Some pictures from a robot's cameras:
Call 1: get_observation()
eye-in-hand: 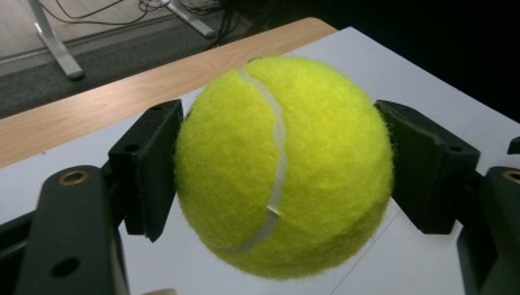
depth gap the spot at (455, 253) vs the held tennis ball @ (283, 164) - 0.234 m
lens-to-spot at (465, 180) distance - 0.078 m
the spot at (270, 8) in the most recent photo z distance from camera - 1.547 m
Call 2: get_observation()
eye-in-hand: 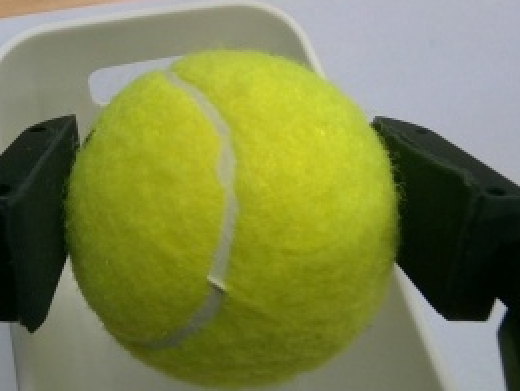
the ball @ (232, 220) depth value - 0.071 m
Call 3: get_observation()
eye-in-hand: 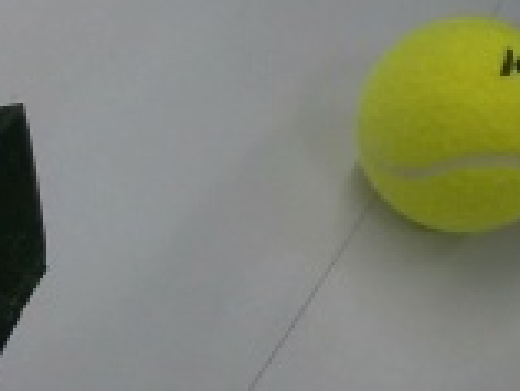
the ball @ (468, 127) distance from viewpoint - 0.193 m
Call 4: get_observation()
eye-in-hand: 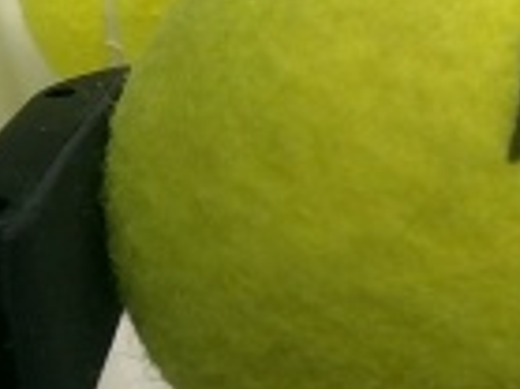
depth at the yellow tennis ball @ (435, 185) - 0.067 m
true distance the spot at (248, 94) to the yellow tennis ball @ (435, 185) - 0.018 m
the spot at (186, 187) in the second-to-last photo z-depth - 0.235 m
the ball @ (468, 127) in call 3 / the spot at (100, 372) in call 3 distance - 0.119 m
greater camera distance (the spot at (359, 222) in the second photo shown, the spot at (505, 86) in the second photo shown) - the spot at (505, 86) in the second photo shown
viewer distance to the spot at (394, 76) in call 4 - 0.068 m
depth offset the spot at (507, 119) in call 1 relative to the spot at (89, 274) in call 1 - 0.438 m
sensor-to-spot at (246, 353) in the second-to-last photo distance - 0.204 m
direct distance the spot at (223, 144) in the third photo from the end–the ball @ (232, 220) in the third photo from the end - 0.013 m
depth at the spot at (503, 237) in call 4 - 0.067 m
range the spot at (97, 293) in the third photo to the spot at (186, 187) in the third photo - 0.047 m
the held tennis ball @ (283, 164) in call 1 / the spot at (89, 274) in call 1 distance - 0.046 m
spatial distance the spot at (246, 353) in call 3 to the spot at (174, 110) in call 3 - 0.094 m
